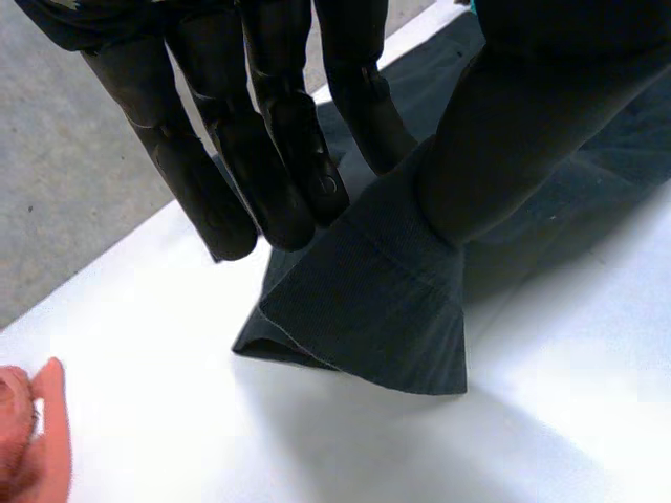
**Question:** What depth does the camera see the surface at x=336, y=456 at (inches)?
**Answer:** 8.6

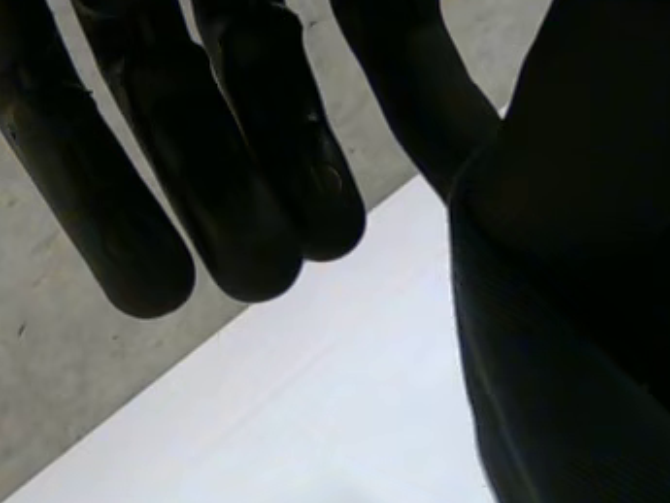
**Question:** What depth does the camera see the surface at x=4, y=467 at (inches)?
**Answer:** 22.9

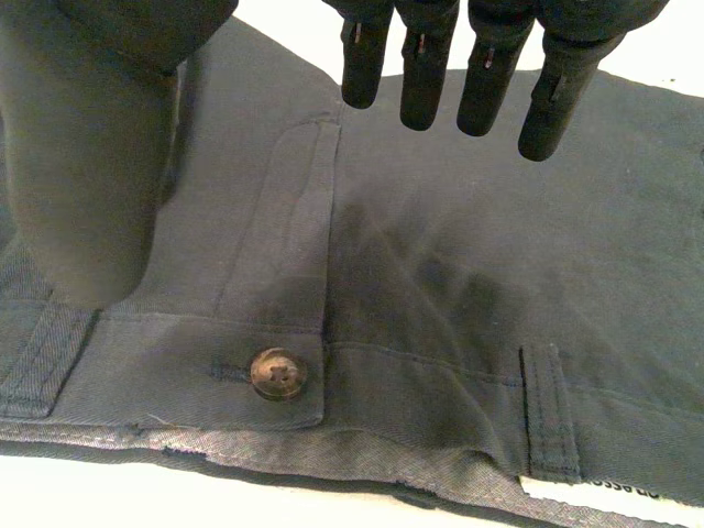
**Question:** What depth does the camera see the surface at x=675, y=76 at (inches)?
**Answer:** 21.2

